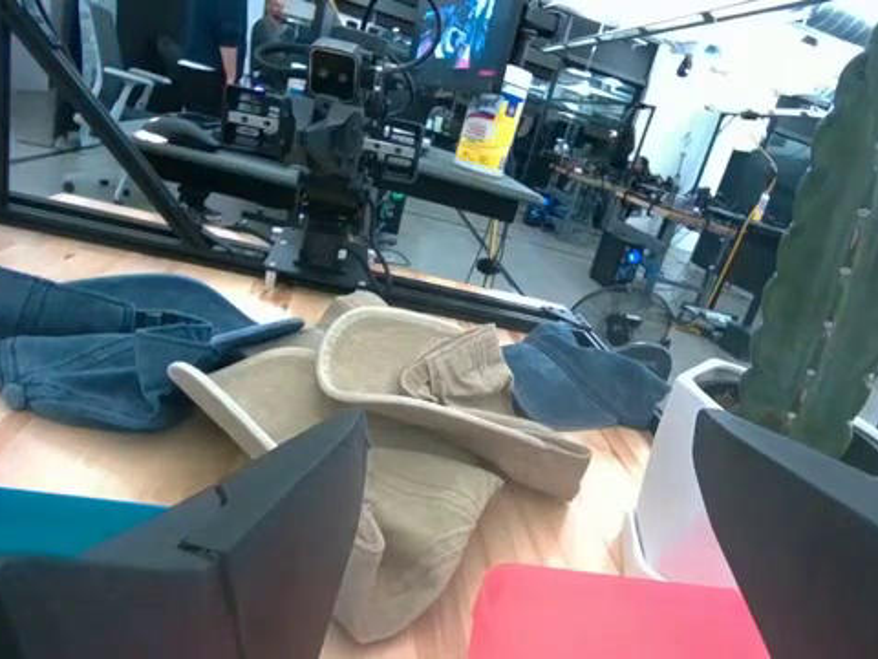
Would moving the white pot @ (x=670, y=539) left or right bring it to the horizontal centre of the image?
left

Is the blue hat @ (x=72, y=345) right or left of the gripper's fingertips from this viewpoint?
left

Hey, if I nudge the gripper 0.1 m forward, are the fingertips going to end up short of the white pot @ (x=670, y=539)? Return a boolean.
True

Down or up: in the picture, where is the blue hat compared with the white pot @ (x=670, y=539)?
up

